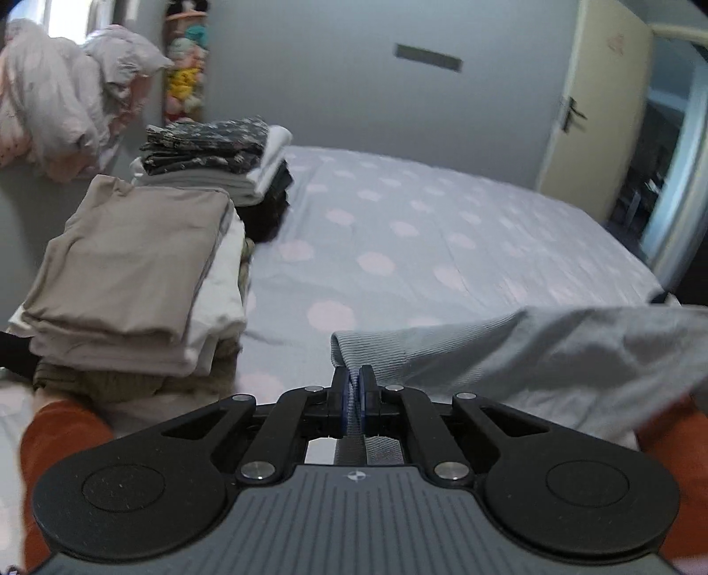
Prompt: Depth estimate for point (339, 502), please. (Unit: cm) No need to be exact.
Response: 5

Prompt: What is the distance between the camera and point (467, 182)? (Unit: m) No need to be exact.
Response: 1.21

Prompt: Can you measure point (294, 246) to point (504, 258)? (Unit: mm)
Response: 490

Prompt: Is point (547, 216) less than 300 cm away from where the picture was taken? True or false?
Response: true

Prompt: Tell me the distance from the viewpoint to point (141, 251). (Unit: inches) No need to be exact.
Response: 11

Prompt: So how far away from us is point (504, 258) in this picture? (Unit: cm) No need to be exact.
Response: 73

